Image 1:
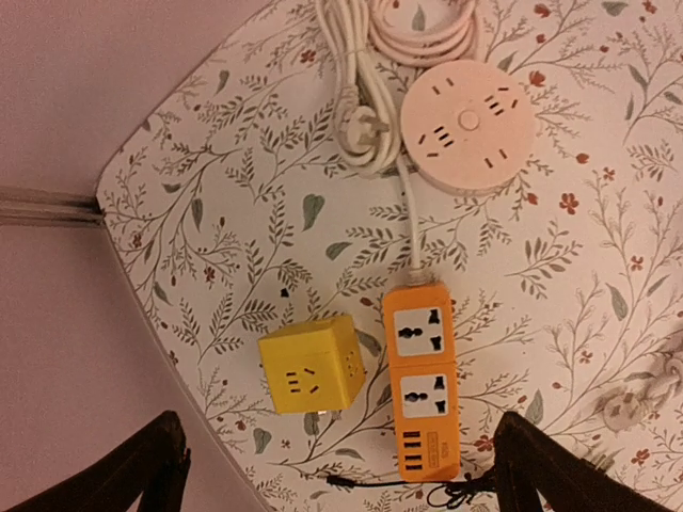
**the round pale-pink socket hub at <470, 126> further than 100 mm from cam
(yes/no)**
yes

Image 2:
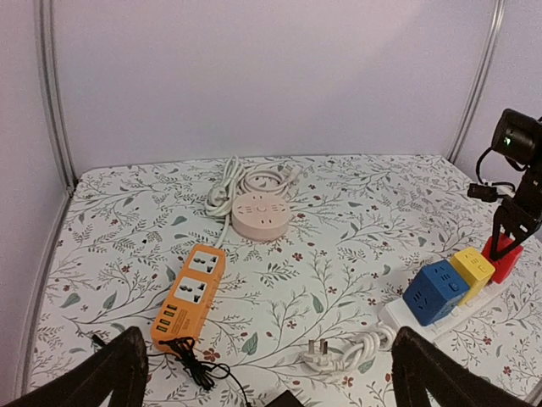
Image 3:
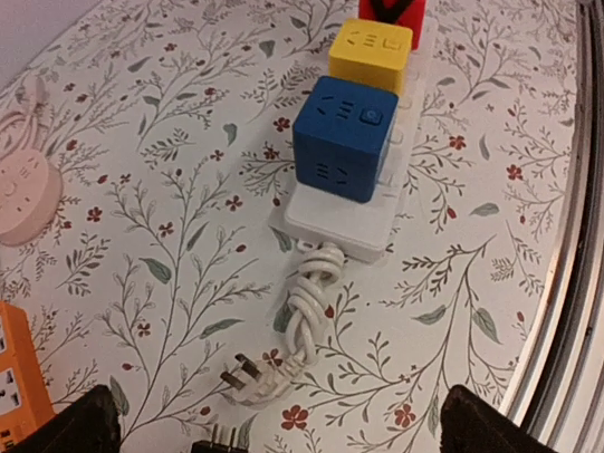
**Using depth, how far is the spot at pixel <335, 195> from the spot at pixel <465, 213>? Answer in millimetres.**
118

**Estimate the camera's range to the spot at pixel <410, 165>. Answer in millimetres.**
328

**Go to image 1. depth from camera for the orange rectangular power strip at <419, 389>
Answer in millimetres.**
247

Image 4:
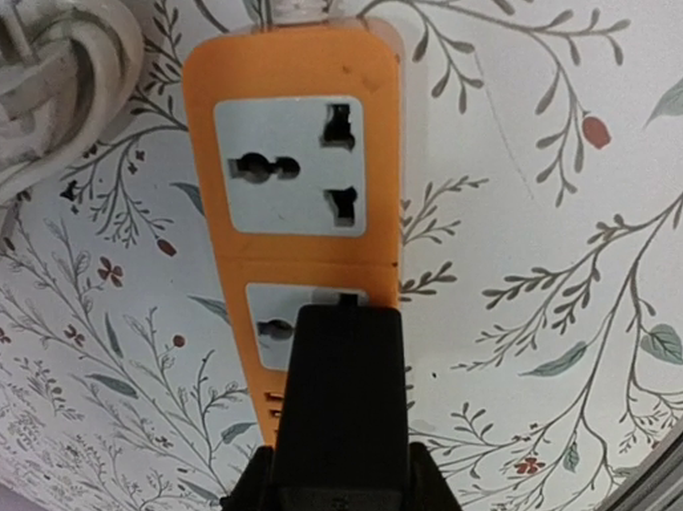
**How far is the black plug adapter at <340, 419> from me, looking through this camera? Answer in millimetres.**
86

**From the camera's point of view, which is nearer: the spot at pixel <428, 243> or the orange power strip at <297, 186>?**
orange power strip at <297, 186>

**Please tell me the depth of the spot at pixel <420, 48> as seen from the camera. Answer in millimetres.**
108

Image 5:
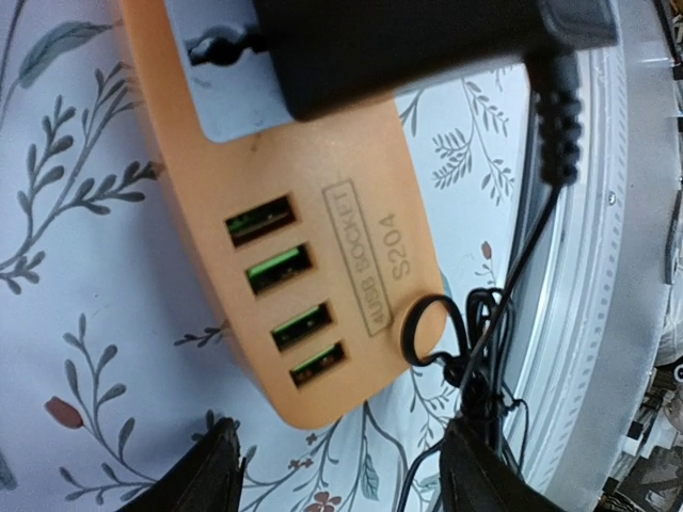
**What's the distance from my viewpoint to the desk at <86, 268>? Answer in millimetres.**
72

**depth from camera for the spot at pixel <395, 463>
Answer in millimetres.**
130

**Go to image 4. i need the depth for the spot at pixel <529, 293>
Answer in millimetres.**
143

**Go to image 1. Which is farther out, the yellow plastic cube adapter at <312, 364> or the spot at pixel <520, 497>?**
yellow plastic cube adapter at <312, 364>

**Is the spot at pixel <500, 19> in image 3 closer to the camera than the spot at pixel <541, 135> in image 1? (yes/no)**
no

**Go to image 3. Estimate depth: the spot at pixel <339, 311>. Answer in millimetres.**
276

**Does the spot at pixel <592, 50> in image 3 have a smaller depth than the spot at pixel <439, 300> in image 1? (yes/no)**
no

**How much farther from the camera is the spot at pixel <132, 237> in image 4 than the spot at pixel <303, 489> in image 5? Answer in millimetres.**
50

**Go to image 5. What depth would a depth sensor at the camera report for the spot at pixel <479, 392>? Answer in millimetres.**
91

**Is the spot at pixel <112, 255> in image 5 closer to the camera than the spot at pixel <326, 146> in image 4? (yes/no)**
yes

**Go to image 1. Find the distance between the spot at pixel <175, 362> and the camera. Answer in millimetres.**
345

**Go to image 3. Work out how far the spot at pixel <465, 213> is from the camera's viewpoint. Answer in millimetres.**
306

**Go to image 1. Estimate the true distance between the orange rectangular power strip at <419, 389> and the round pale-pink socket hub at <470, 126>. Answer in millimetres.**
192

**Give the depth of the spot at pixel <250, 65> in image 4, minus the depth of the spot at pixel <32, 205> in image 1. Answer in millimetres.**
-221

